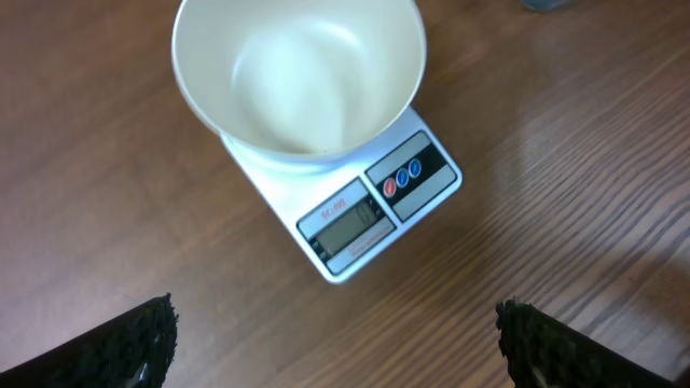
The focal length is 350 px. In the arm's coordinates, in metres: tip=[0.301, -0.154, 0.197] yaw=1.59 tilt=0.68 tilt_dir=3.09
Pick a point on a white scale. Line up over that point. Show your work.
White scale: pixel (289, 192)
Spot straight below the gripper: (330, 287)
Gap right in the image: about -0.036 m
Gap up in the image: about 0.078 m
Image right, in the arm's axes = (cos(yaw), sin(yaw)) = (cos(1.59), sin(1.59)) = (-0.019, 1.000)
Image up, in the arm's axes = (-sin(yaw), cos(yaw)) = (-1.000, -0.019)
Move = gap right * image right + gap up * image up = -0.036 * (-0.019, 1.000) + 0.078 * (-1.000, -0.019) = (-0.077, -0.037) m
Target = tip + move = (0.301, -0.154) + (-0.077, -0.037) = (0.224, -0.191) m
Length of the move = sqrt((-0.077)^2 + (-0.037)^2) = 0.085 m
Lined up already (within 0.02 m)? 0.085 >= 0.02, so no
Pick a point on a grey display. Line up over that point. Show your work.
Grey display: pixel (347, 229)
Spot straight below the gripper: (330, 287)
Gap right in the image: about 0.013 m
Gap up in the image: about 0.048 m
Image right, in the arm's axes = (cos(yaw), sin(yaw)) = (cos(1.59), sin(1.59)) = (-0.019, 1.000)
Image up, in the arm's axes = (-sin(yaw), cos(yaw)) = (-1.000, -0.019)
Move = gap right * image right + gap up * image up = 0.013 * (-0.019, 1.000) + 0.048 * (-1.000, -0.019) = (-0.048, 0.012) m
Target = tip + move = (0.301, -0.154) + (-0.048, 0.012) = (0.253, -0.142) m
Length of the move = sqrt((-0.048)^2 + 0.012^2) = 0.049 m
Lined up already (within 0.02 m)? 0.049 >= 0.02, so no
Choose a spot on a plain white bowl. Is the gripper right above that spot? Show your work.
Plain white bowl: pixel (303, 75)
Spot straight below the gripper: (330, 287)
Gap right in the image: about -0.027 m
Gap up in the image: about 0.175 m
Image right, in the arm's axes = (cos(yaw), sin(yaw)) = (cos(1.59), sin(1.59)) = (-0.019, 1.000)
Image up, in the arm's axes = (-sin(yaw), cos(yaw)) = (-1.000, -0.019)
Move = gap right * image right + gap up * image up = -0.027 * (-0.019, 1.000) + 0.175 * (-1.000, -0.019) = (-0.174, -0.030) m
Target = tip + move = (0.301, -0.154) + (-0.174, -0.030) = (0.127, -0.184) m
Length of the move = sqrt((-0.174)^2 + (-0.030)^2) = 0.177 m
Lined up (within 0.02 m)? 0.177 >= 0.02, so no
